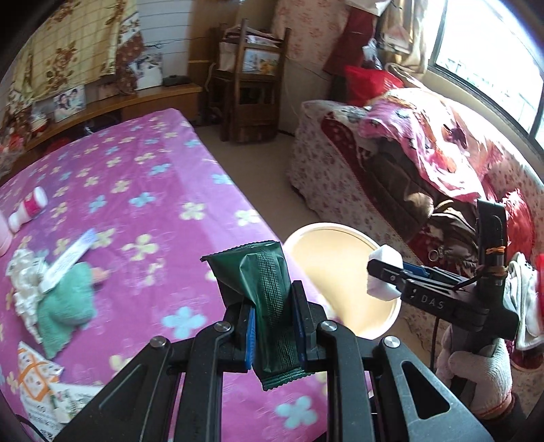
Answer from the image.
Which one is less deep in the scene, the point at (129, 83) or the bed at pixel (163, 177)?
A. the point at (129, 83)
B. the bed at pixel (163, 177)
B
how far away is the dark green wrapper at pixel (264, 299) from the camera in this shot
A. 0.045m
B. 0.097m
B
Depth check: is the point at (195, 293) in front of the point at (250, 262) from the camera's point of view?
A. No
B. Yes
A
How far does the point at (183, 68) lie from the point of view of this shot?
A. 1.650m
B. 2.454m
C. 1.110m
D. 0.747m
C
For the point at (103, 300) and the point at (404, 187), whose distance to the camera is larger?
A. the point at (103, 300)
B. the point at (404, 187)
B
